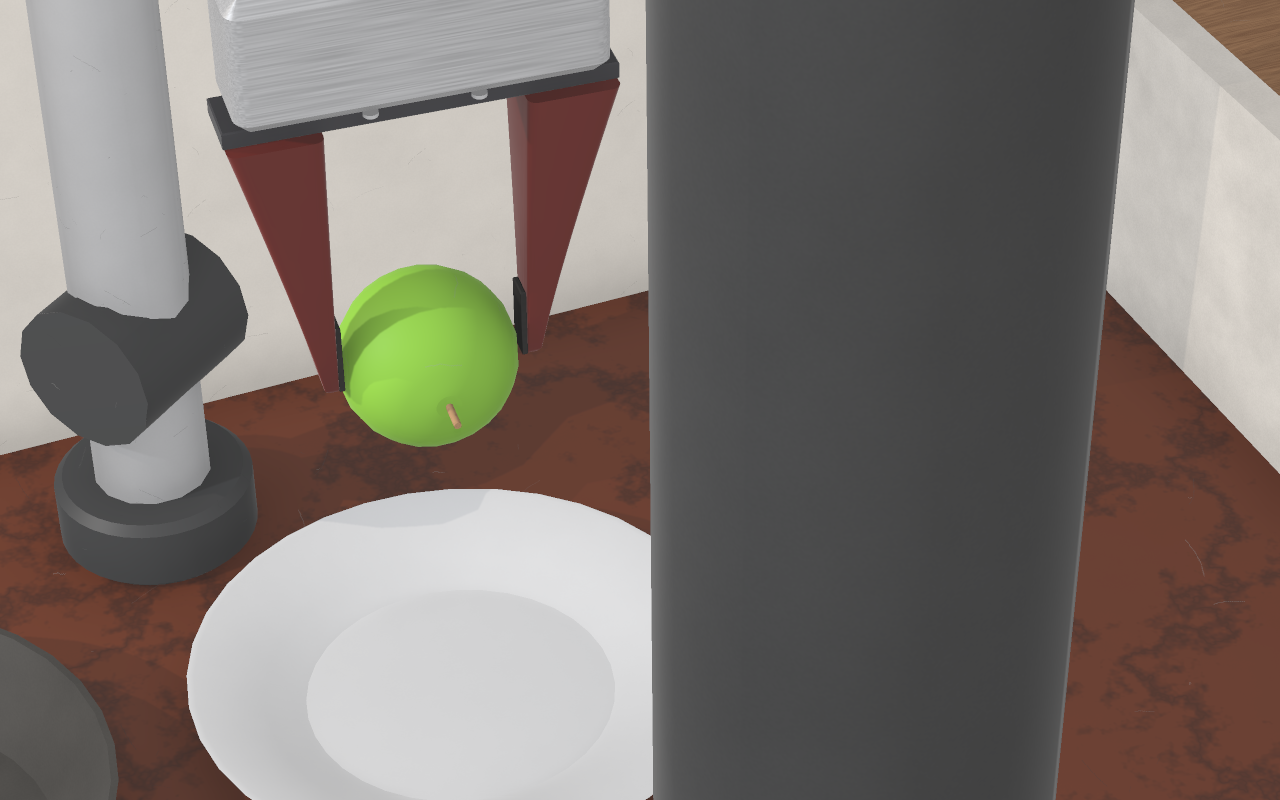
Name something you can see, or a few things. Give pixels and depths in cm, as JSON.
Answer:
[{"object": "plate", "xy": [435, 655], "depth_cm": 134.0}]

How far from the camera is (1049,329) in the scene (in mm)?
496

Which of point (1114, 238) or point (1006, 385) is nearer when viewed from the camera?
point (1006, 385)

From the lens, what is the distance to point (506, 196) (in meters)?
1.492

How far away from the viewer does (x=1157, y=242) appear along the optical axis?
149.7 cm

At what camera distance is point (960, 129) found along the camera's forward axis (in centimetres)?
46.3

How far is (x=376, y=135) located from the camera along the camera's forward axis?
144.1 centimetres

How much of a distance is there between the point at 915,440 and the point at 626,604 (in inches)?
33.94

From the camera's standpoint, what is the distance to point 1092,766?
1289 mm

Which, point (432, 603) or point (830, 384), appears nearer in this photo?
point (830, 384)

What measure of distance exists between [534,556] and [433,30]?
50.4 centimetres

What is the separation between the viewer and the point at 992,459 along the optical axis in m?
0.506

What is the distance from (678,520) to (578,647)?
815 millimetres

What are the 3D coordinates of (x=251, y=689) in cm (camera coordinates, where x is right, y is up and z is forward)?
(-16.5, -12.3, 131.1)

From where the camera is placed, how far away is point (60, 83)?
1.244 metres

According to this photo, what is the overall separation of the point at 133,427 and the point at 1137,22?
0.511 meters

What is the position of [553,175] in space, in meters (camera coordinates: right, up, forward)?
(-0.027, 0.070, 0.963)

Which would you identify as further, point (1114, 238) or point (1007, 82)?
point (1114, 238)
